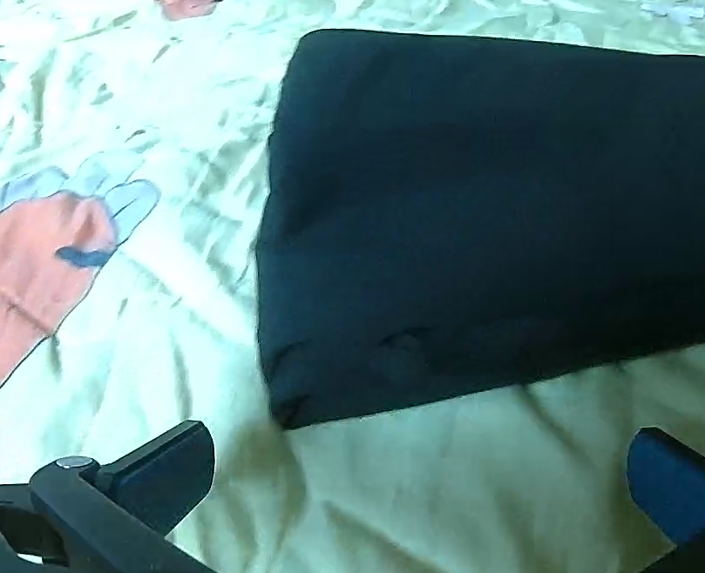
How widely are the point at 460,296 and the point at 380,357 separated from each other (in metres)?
0.03

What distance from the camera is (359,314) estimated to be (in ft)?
0.59

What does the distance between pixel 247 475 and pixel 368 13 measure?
409 mm

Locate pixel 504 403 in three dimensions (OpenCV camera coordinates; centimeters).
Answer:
(4.1, 3.2, 17.3)

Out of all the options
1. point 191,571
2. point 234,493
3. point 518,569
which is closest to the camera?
point 191,571

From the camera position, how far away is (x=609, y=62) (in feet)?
0.94

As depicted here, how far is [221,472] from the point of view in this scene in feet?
0.55

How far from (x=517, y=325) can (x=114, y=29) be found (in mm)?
469

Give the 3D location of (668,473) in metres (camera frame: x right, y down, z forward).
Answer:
(0.062, 0.038, 0.116)

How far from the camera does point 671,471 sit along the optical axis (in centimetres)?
11.5

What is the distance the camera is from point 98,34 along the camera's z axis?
486 mm

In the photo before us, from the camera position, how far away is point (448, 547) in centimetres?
14.5

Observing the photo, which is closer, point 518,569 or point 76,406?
point 518,569

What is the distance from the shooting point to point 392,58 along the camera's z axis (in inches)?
11.62

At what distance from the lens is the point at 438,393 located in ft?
0.58

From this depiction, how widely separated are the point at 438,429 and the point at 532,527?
0.04m

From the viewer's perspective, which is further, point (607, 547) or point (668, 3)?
point (668, 3)

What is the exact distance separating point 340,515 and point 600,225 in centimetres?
11.7

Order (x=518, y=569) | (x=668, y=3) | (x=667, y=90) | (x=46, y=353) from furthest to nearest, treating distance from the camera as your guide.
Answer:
(x=668, y=3)
(x=667, y=90)
(x=46, y=353)
(x=518, y=569)

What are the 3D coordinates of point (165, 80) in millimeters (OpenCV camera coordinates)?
(-120, -128, 387)

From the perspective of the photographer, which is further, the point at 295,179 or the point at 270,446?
the point at 295,179

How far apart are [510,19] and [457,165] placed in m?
0.28

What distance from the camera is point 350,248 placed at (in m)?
0.20
